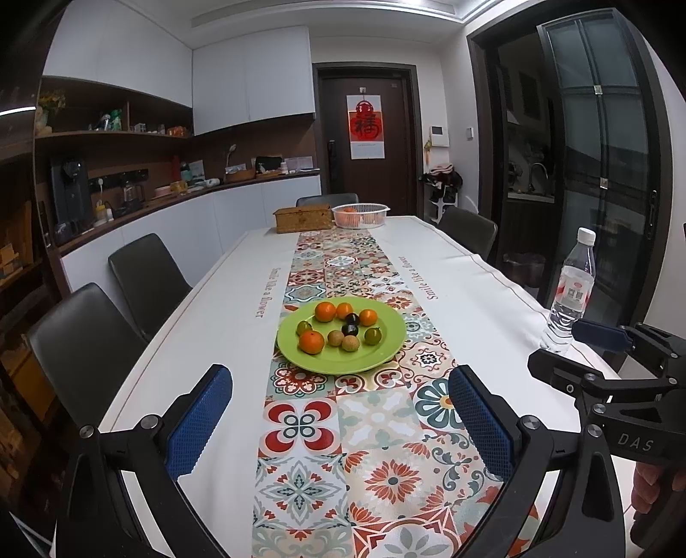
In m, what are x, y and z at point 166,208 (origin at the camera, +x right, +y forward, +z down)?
(-0.986, 1.215, -0.474)

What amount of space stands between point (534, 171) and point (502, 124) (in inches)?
45.80

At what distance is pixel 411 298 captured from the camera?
567mm

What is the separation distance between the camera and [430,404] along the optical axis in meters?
0.310

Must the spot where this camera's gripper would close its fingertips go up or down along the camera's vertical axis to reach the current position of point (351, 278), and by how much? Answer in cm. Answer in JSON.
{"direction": "up", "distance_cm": 6.9}

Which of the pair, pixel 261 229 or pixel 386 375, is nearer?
pixel 386 375

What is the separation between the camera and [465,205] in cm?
204.1

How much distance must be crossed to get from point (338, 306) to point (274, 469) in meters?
0.319

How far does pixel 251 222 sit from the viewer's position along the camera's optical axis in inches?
80.28

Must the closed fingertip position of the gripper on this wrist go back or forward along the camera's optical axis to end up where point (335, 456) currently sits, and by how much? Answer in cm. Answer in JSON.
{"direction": "forward", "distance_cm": 12.6}

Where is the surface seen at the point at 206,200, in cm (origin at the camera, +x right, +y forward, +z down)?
(-101.8, 174.2, -69.2)

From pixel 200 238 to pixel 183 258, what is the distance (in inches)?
11.56

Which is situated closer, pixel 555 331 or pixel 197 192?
pixel 555 331

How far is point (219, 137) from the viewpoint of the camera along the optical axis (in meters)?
1.894

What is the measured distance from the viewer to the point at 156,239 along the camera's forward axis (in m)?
1.031

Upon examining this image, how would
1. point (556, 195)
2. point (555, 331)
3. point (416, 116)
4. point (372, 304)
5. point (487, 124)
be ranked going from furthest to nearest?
point (416, 116) > point (487, 124) > point (556, 195) > point (372, 304) > point (555, 331)

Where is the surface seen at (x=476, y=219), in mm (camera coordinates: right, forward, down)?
(486, 823, -254)

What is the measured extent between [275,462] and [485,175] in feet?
7.123

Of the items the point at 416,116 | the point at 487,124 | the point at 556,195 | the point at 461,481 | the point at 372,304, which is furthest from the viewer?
the point at 416,116

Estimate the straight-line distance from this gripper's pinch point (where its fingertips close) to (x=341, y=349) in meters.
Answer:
0.297

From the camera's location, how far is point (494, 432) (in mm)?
67

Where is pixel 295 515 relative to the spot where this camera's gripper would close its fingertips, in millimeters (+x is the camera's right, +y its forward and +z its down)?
(-44, 60, 189)

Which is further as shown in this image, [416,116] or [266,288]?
[416,116]

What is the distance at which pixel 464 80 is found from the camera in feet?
4.900

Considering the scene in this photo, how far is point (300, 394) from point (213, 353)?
199 millimetres

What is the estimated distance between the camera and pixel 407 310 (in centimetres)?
52.4

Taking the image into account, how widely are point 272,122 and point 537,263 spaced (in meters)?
2.584
